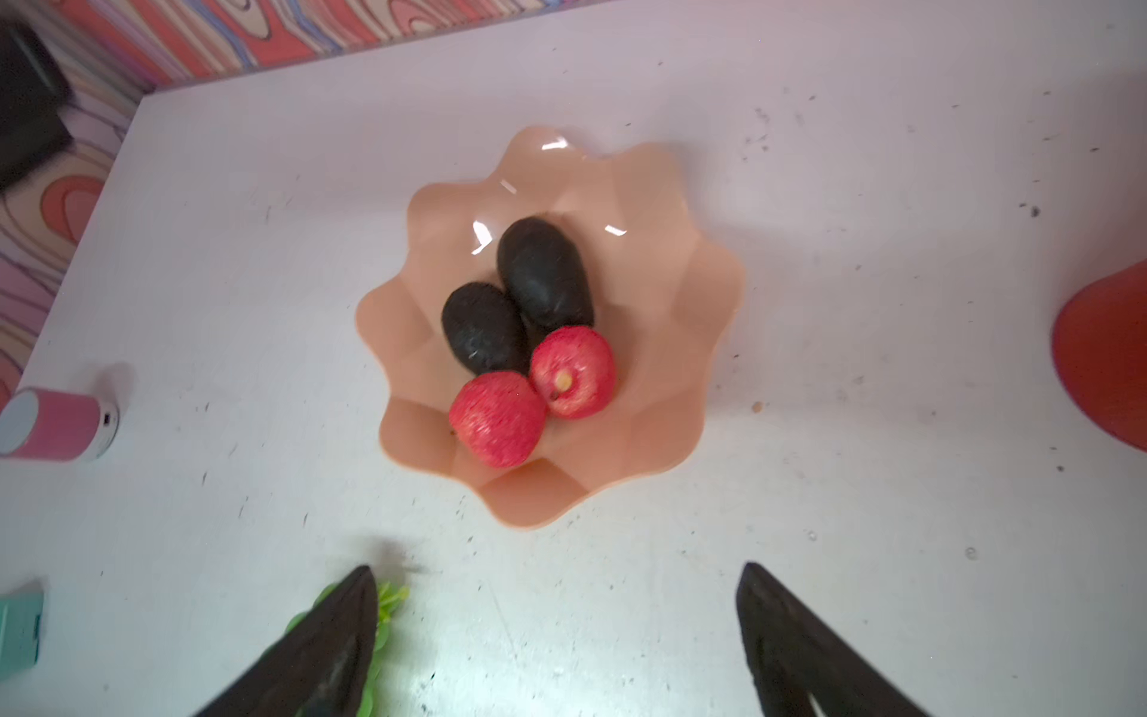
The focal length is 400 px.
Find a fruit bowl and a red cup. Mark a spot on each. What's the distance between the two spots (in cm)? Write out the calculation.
Fruit bowl: pixel (666, 282), depth ≈ 27.6 cm
Red cup: pixel (81, 429), depth ≈ 38.4 cm
Gap in the image plane ≈ 54.2 cm
Depth gap = 38.4 − 27.6 = 10.8 cm
Distance = √(gap in the image plane² + depth gap²) = √(54.2² + 10.8²) = 55.3 cm
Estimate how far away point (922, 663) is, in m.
0.214
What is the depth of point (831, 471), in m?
0.248
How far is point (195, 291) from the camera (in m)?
0.438
